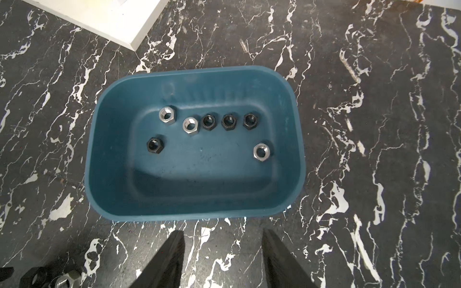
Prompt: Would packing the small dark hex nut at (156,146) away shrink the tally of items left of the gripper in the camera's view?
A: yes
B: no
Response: A

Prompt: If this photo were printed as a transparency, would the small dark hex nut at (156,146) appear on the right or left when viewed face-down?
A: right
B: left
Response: A

